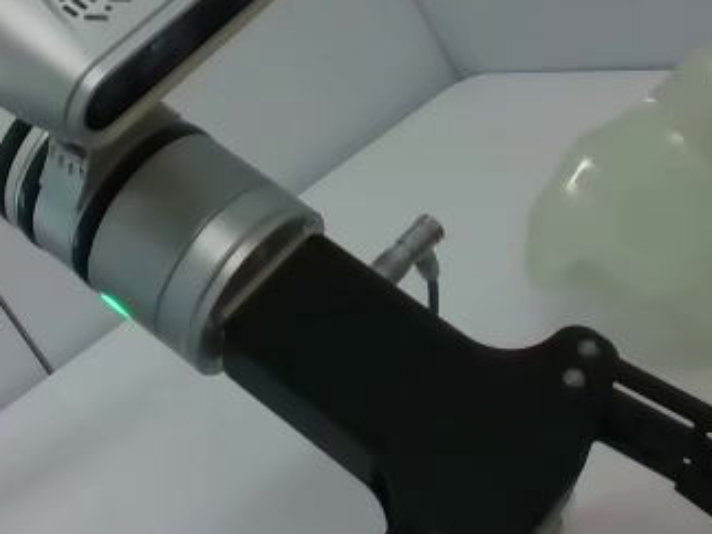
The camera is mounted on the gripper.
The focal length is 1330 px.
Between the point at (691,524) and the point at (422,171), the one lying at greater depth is the point at (422,171).
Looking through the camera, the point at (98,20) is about 0.321 m away.
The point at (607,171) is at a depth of 0.625 m.
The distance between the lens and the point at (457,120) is 0.936 m.
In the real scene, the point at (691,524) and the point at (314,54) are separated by 0.595 m, point to point.
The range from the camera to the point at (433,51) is 1.024 m.
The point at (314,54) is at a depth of 0.980 m.
